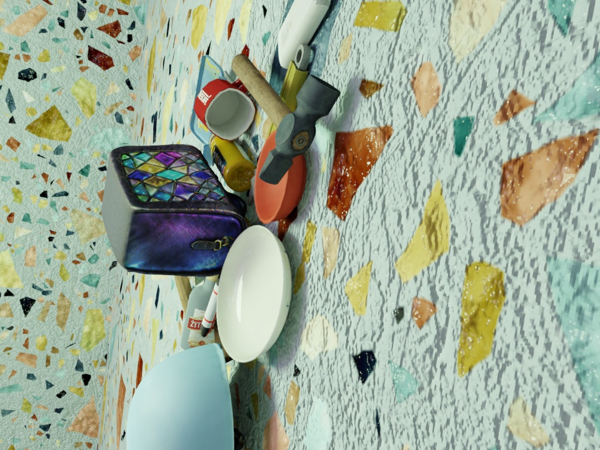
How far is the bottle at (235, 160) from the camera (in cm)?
96.9
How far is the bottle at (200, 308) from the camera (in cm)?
96.7
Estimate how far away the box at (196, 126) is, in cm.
113.9
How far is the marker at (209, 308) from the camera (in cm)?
91.2
